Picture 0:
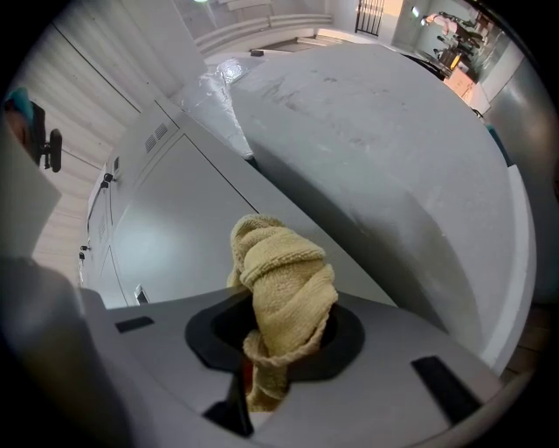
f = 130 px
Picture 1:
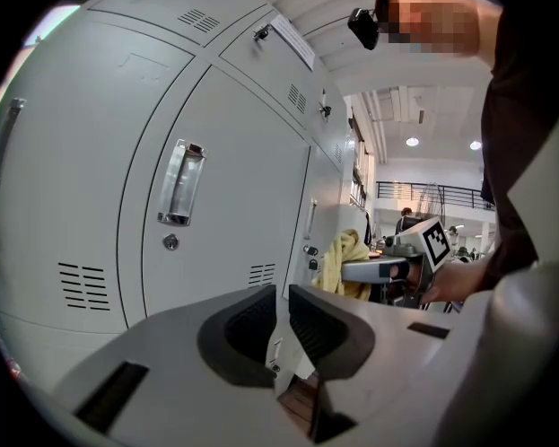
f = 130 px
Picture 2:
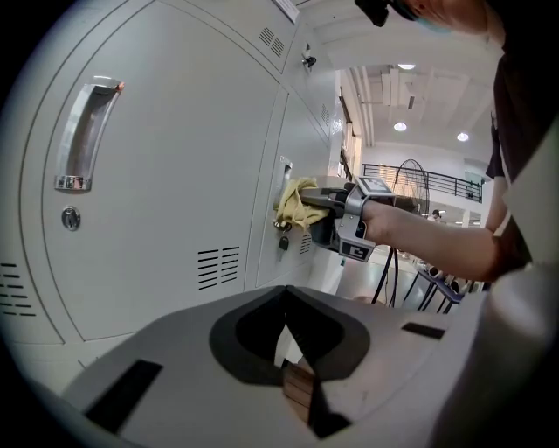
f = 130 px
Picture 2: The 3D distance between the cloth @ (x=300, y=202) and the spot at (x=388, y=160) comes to 719.1 cm.
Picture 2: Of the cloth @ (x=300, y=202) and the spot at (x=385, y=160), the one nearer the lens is the cloth @ (x=300, y=202).
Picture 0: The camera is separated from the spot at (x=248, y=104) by 10.9 cm.
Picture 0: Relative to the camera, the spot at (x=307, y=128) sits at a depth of 8.9 cm.
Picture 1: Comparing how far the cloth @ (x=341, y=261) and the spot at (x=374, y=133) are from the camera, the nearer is the cloth @ (x=341, y=261).
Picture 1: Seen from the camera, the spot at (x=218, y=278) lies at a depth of 20.6 cm.
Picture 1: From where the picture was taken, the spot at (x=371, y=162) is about 494.8 cm away.
